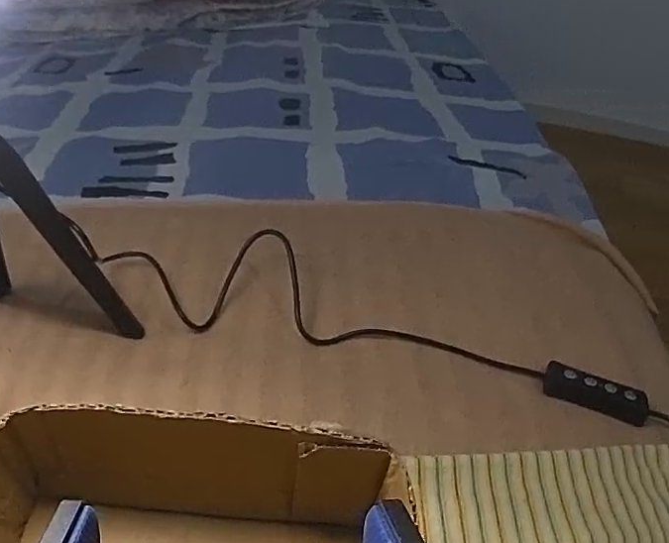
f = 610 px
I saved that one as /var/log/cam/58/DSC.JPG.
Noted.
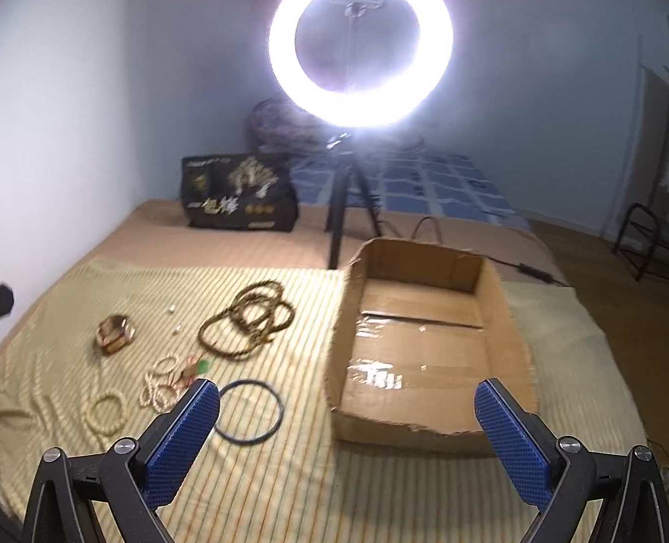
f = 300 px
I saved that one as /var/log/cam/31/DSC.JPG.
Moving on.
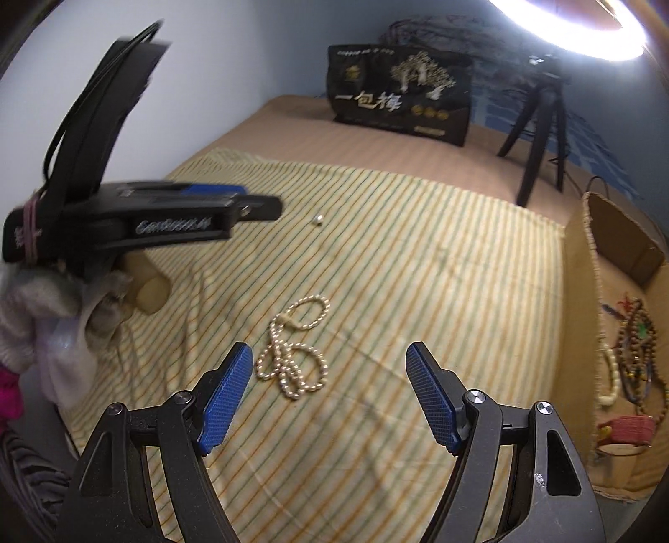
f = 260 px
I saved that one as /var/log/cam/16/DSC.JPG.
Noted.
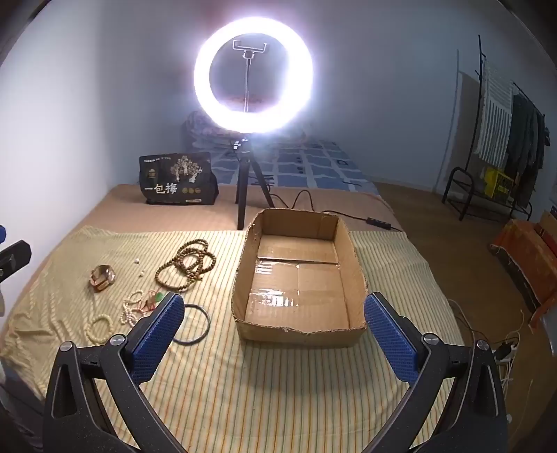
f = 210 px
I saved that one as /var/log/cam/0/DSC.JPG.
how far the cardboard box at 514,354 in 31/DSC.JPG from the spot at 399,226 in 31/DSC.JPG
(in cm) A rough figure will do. 38
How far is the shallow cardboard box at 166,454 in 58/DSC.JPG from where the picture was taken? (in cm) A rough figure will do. 23
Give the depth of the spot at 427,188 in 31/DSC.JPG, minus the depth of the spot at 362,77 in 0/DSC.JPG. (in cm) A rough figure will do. -38
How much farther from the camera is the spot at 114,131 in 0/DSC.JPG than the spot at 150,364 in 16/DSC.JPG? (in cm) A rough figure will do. 40
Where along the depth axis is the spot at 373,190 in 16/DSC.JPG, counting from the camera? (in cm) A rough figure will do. 26
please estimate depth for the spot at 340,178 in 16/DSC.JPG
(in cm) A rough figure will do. 28
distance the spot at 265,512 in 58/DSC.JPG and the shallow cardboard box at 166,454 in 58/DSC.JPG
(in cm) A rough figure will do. 5
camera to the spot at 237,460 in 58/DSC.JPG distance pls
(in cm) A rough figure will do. 23
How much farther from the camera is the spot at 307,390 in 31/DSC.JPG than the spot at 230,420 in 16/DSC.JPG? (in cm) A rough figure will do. 20
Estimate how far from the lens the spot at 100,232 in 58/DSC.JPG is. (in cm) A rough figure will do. 43
